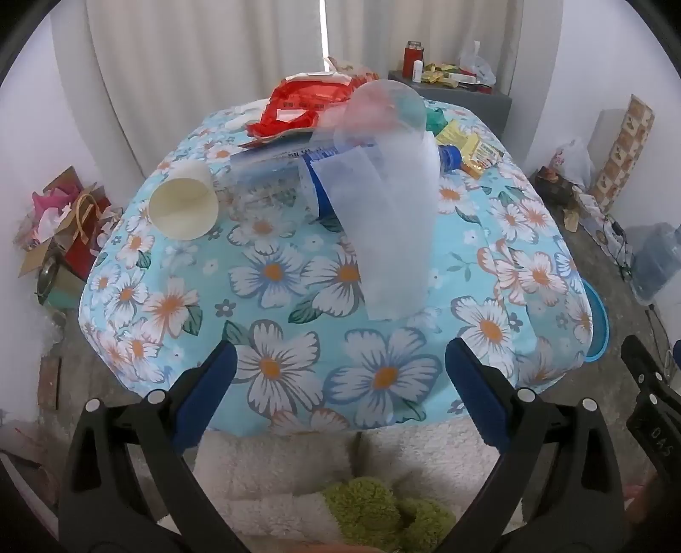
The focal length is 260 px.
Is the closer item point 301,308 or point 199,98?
point 301,308

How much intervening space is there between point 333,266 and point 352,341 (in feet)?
0.225

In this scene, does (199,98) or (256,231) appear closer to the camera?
(256,231)

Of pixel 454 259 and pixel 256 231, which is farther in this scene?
pixel 256 231

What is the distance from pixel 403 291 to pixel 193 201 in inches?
8.47

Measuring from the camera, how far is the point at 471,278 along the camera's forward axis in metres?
0.208

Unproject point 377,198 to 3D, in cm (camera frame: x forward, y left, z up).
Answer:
(20.6, -2.8, 5.9)

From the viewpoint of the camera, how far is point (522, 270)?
0.217 meters

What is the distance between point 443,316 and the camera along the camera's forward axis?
0.616ft

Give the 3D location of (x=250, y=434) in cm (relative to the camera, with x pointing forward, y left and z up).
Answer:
(15.1, 6.5, -11.5)

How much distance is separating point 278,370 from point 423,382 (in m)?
0.099

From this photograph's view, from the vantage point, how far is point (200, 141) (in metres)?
0.392

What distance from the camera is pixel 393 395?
0.156 meters

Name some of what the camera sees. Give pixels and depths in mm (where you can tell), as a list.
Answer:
- blue cap [449, 156]: 256 mm
- plastic bottle [298, 175]
- table [298, 383]: 161 mm
- clear plastic sheet [396, 238]
- paper cup [183, 204]: 223 mm
- red bag [298, 109]: 331 mm

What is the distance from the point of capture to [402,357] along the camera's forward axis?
0.553 feet

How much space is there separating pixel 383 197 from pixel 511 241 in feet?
0.513

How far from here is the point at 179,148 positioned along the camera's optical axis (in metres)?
0.393

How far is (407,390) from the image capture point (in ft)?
0.514
